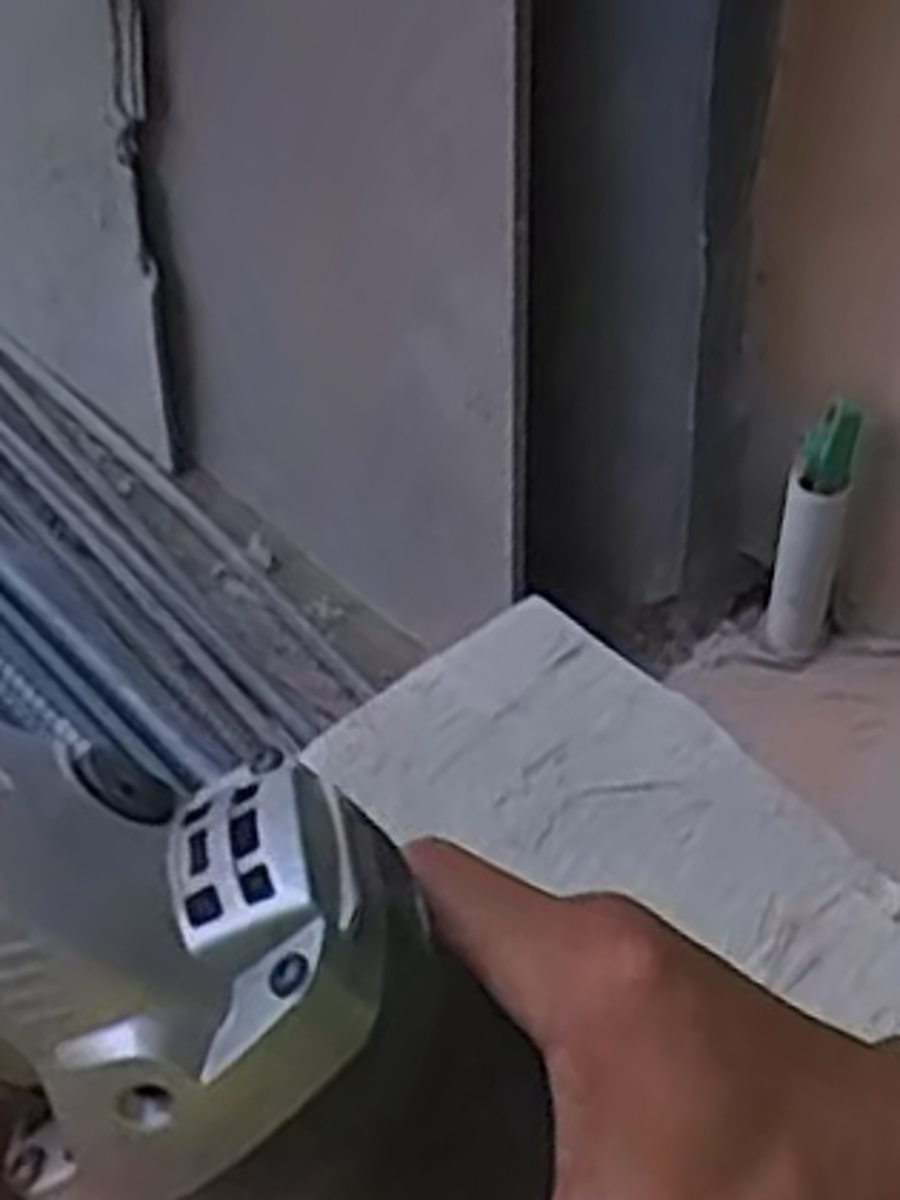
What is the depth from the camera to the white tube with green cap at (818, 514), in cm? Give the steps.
Edges: (840, 398), (794, 662)
True size across the view ≈ 11.9 cm
Size in the image = sqrt((840 - 794)^2 + (662 - 398)^2) = 268 px
Focal length ≈ 1630 px
Distance from the camera = focal length * true size / size in the image = 1630 * 11.9 / 268 = 72.4 cm
